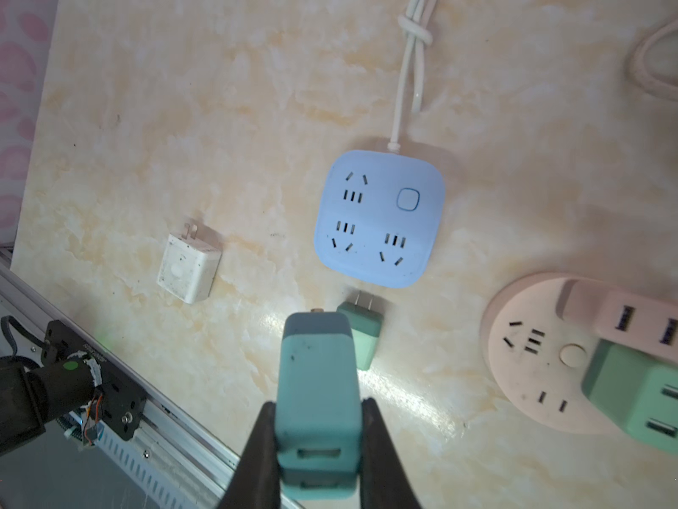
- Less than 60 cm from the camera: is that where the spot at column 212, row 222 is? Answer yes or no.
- yes
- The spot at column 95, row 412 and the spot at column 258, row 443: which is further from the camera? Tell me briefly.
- My answer is the spot at column 95, row 412.
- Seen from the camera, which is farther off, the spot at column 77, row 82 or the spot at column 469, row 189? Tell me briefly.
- The more distant is the spot at column 77, row 82.
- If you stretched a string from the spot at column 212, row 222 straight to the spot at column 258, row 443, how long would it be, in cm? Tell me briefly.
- Around 28.3 cm, point to point.
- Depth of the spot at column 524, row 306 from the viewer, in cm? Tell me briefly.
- About 21.2 cm from the camera.
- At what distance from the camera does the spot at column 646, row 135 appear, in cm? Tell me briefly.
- About 21.5 cm.
